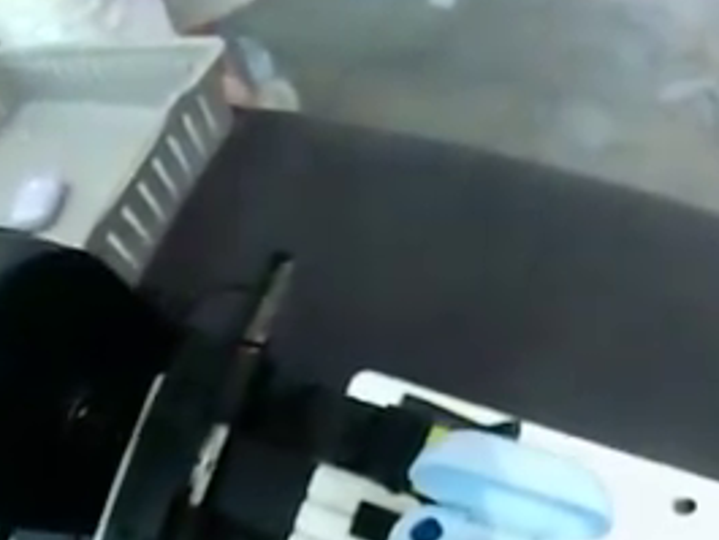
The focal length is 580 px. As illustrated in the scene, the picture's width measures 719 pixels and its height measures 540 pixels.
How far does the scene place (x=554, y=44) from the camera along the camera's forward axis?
136.0 cm

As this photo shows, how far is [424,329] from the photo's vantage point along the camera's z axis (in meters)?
0.332

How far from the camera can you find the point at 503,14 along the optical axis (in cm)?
144.7

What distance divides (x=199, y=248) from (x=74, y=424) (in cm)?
27.7

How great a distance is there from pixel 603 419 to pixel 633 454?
0.086ft

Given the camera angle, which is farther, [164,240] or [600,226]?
[164,240]

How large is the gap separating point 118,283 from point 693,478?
0.940 feet

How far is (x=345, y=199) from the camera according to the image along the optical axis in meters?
0.388

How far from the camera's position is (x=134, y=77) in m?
0.449

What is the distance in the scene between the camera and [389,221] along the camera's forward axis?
37.3cm

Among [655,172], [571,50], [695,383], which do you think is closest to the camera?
[695,383]

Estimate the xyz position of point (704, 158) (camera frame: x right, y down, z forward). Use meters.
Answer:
(0.756, -0.284, 1.119)

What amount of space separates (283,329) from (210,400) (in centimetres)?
19.9

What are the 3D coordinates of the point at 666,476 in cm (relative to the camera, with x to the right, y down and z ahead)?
(16.2, 10.6, 25.9)

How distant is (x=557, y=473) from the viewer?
0.368 feet

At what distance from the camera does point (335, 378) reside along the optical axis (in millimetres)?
328

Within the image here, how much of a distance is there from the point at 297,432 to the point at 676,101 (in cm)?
139.1

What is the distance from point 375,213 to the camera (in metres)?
0.378

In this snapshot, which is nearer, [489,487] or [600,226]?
[489,487]

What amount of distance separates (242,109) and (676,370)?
371 millimetres

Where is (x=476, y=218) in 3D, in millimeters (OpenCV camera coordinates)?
(73, -34, 362)

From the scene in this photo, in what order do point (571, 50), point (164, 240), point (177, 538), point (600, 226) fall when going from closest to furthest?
point (177, 538), point (600, 226), point (164, 240), point (571, 50)
